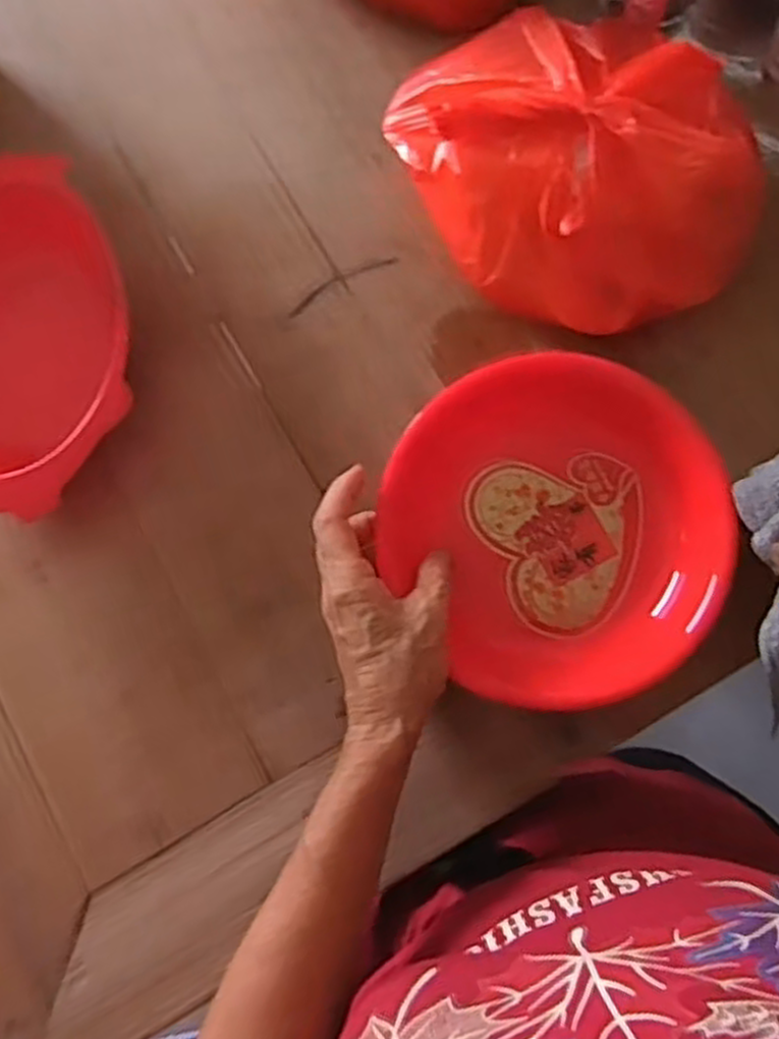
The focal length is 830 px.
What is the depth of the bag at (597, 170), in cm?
49.2
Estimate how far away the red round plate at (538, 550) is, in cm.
45.6
